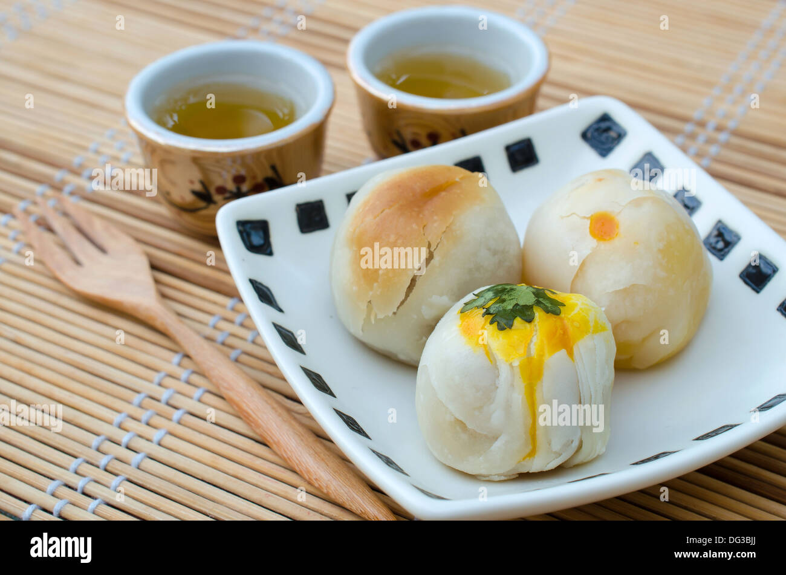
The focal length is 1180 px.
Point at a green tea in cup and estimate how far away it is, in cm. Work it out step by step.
Pixel: (222, 110)
Endpoints: (153, 112), (293, 110)
Size in the image = √((293 - 153)² + (112 - 110)²) = 140 px
Actual size ≈ 3.8 cm
Depth = focal length × actual size / size in the image = 1180 × 3.8 / 140 = 32.0 cm
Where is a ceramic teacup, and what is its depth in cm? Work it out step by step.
Pixel: (235, 158)
Endpoints: (147, 165), (331, 81)
Size in the image = √((331 - 147)² + (165 - 81)²) = 202 px
Actual size ≈ 5.2 cm
Depth = focal length × actual size / size in the image = 1180 × 5.2 / 202 = 30.4 cm
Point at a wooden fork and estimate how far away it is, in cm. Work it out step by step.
Pixel: (140, 298)
Endpoints: (17, 210), (395, 519)
Size in the image = √((395 - 17)² + (519 - 210)²) = 488 px
Actual size ≈ 11.9 cm
Depth = focal length × actual size / size in the image = 1180 × 11.9 / 488 = 28.8 cm
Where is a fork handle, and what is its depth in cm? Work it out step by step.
Pixel: (274, 422)
Endpoints: (151, 309), (393, 519)
Size in the image = √((393 - 151)² + (519 - 309)²) = 320 px
Actual size ≈ 7.1 cm
Depth = focal length × actual size / size in the image = 1180 × 7.1 / 320 = 26.2 cm
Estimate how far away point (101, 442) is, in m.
0.263
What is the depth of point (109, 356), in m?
0.284
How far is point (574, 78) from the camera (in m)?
0.382
